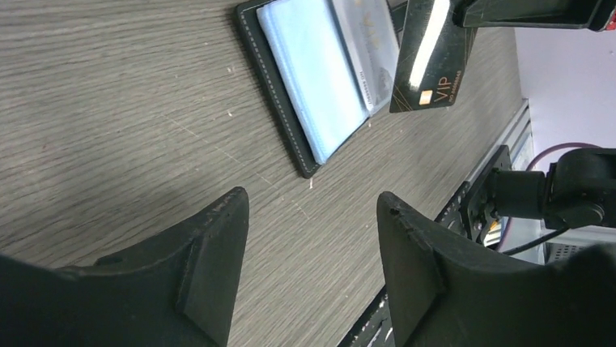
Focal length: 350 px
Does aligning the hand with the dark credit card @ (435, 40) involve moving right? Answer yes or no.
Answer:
yes
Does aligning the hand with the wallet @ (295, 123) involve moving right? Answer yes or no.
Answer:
no
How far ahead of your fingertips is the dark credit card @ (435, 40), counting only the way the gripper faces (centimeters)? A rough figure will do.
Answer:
11 cm
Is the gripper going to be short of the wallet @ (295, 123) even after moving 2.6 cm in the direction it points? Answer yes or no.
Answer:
yes
